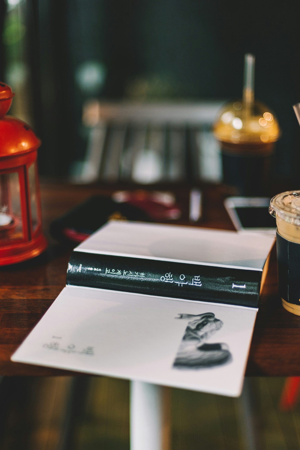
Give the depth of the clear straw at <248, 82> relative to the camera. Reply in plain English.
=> The depth is 91.2 cm.
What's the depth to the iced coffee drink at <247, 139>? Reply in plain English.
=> I'd estimate 89.5 cm.
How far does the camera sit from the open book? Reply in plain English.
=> It's about 60.3 cm away.
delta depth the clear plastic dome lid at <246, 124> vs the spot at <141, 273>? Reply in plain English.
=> It's 28.0 cm deeper.
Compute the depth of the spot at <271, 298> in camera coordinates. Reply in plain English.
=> About 63.2 cm from the camera.
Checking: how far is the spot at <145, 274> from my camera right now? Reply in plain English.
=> It's roughly 61.8 cm from the lens.
